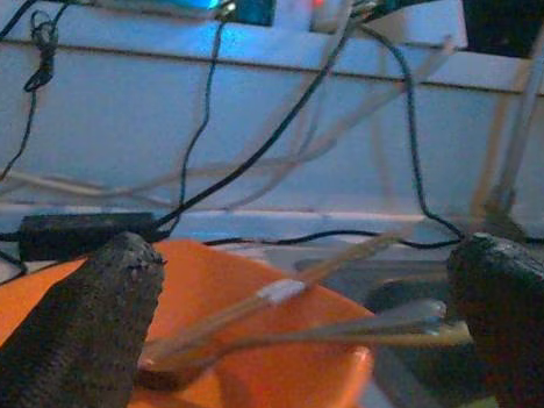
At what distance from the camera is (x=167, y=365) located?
262 mm

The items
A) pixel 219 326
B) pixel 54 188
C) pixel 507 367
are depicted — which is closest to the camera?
pixel 507 367

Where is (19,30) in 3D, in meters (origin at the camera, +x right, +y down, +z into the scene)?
(-0.231, -0.158, 0.432)

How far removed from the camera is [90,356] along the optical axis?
0.219ft

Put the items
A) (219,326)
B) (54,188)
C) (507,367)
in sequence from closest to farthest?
(507,367) < (219,326) < (54,188)

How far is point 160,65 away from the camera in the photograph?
0.473 metres

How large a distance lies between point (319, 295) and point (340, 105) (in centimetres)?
28.1

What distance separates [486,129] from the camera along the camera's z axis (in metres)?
0.575

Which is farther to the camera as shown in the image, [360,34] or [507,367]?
[360,34]

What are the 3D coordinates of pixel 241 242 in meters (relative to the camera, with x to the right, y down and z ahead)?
(-0.035, 0.045, 0.535)

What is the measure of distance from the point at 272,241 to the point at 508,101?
0.327 m

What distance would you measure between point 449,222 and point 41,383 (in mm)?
584

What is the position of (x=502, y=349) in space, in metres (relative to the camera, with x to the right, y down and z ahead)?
(0.040, 0.025, 0.081)

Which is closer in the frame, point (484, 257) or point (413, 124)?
point (484, 257)

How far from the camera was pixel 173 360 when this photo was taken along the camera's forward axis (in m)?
0.264

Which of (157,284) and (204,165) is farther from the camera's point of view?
(204,165)

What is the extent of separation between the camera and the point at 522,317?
76 mm

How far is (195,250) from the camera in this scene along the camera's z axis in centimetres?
33.4

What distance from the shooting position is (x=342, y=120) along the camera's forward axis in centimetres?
52.7

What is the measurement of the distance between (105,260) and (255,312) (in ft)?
0.709

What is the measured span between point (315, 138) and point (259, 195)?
90 mm

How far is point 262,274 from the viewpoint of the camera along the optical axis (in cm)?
31.8
